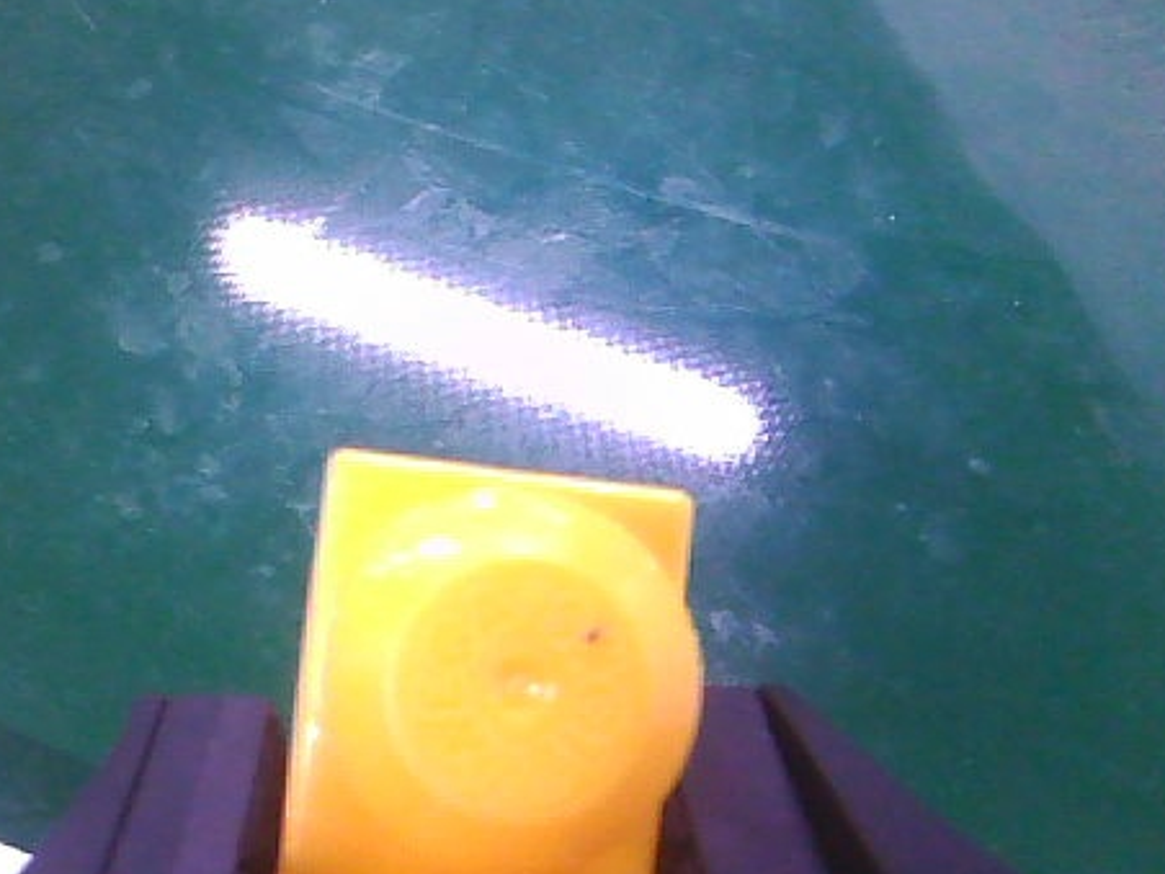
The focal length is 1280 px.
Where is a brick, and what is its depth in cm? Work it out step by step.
Location: (501, 694)
Edge pixels: (287, 774), (661, 817)
Span in pixels = sqrt((661 - 287)^2 + (817 - 774)^2) = 376 px
Physical span ≈ 3.0 cm
Distance = focal length * physical span / span in pixels = 1280 * 3.0 / 376 = 10.2 cm
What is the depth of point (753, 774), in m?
0.102
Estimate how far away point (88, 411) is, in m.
0.376
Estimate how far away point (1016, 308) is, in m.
0.429
